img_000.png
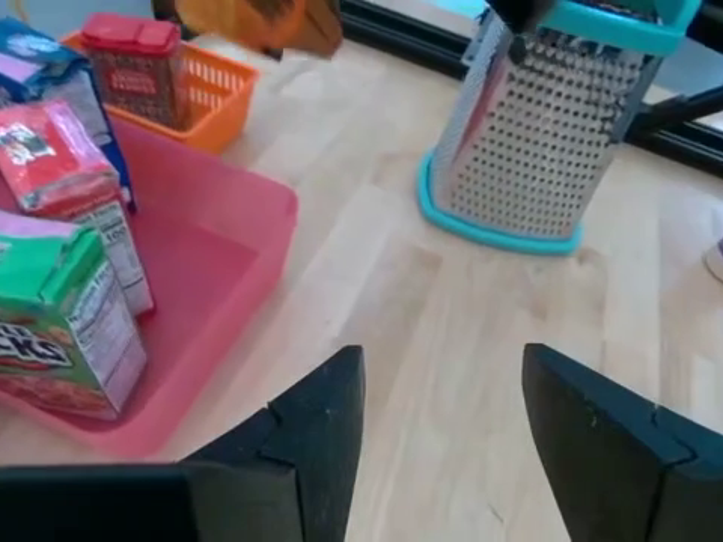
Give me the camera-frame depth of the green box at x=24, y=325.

The green box at x=24, y=325 sits about 0.22 meters away.

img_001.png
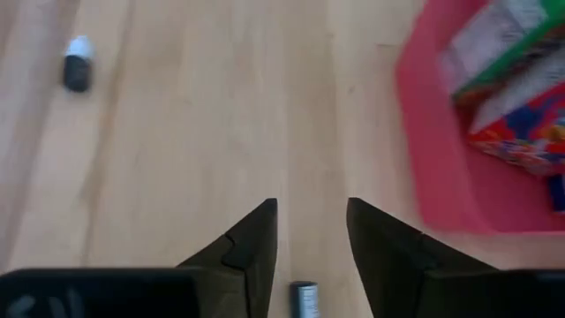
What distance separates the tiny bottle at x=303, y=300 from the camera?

It's 0.19 meters away.

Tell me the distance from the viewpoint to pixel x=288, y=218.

That's 0.22 meters.

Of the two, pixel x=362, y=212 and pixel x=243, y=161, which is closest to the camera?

Pixel x=362, y=212 is nearer the lens.

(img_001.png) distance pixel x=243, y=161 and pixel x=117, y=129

Estimated: 0.10 meters.

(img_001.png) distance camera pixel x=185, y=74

Roughly 0.25 meters from the viewpoint.

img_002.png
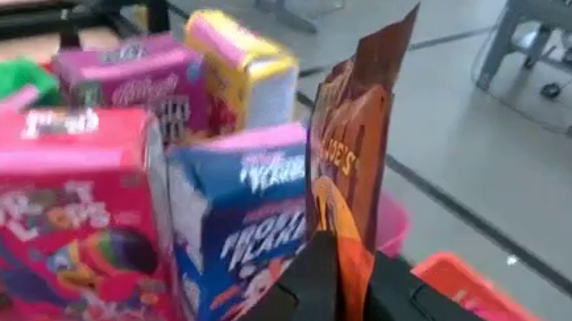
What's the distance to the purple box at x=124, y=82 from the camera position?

Around 0.22 meters.

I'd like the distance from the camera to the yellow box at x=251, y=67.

Estimated at 0.24 meters.

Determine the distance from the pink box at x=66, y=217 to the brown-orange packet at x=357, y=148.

Somewhere around 0.14 meters.

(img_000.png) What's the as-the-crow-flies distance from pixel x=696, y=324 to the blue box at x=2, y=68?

Straight line: 0.52 meters.

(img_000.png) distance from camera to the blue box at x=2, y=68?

Looks like 0.27 meters.

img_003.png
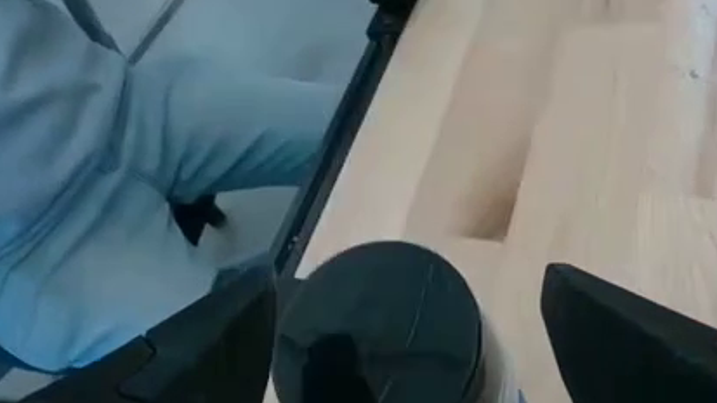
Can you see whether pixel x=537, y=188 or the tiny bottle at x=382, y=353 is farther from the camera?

Pixel x=537, y=188 is farther.

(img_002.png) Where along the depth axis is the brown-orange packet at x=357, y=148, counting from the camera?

Maybe 0.09 meters.

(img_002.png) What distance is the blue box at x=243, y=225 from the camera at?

It's about 0.16 meters away.

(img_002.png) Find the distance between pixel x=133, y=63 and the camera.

Looks like 0.23 meters.

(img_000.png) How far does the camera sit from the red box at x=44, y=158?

It's roughly 0.23 meters from the lens.

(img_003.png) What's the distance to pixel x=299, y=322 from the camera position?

Pixel x=299, y=322 sits about 0.11 meters away.

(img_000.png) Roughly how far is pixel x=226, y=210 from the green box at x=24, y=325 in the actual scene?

Roughly 0.17 meters.

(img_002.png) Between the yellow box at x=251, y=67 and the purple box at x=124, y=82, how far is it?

About 0.07 meters.

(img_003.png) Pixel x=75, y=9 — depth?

That's 0.92 meters.

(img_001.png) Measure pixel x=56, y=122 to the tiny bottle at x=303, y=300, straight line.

Approximately 0.23 meters.

